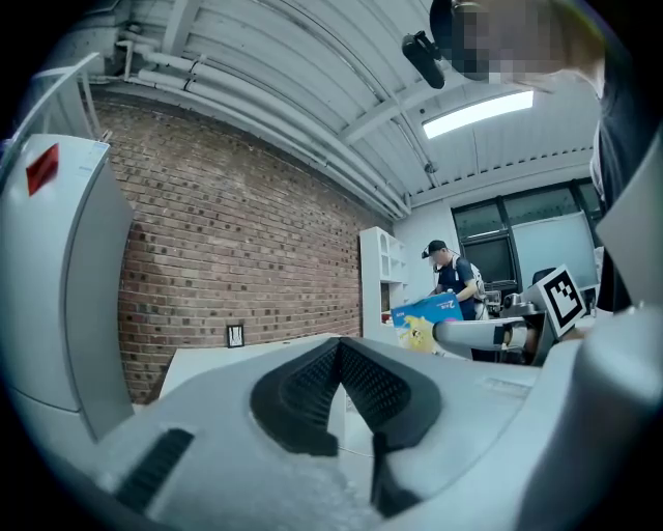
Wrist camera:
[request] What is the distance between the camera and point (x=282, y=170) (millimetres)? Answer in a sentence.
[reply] The camera sees point (x=282, y=170) at a depth of 1368 millimetres.
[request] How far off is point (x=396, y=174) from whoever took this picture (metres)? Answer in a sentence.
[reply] In camera coordinates, point (x=396, y=174) has a depth of 2.263 metres.
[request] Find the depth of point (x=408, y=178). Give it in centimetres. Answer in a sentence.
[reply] The z-distance from the camera to point (x=408, y=178) is 233.7 centimetres.
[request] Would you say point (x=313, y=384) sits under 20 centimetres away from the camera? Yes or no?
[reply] yes
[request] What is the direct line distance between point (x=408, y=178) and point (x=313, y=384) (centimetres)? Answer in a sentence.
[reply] The Euclidean distance from point (x=408, y=178) to point (x=313, y=384) measures 298.3 centimetres.
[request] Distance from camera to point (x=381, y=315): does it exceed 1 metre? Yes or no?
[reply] yes
